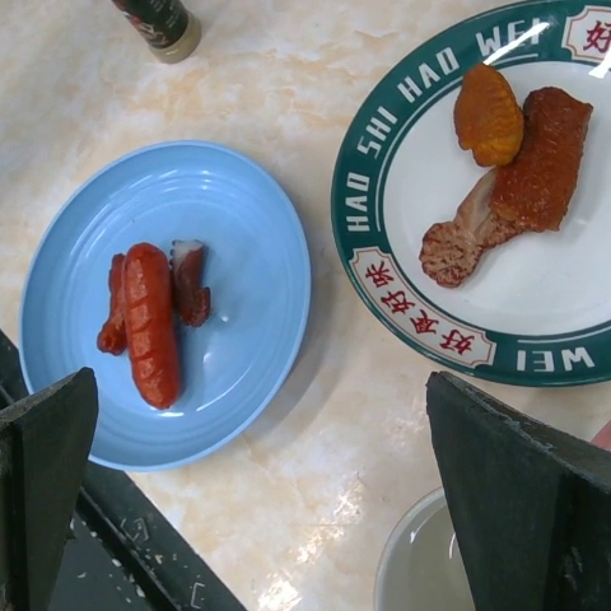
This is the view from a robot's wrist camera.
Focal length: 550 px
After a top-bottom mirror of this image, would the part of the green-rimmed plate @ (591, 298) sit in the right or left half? right
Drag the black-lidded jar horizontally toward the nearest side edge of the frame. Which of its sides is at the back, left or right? right
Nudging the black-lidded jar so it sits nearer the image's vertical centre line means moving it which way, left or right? right
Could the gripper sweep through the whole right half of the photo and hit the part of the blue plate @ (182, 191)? no
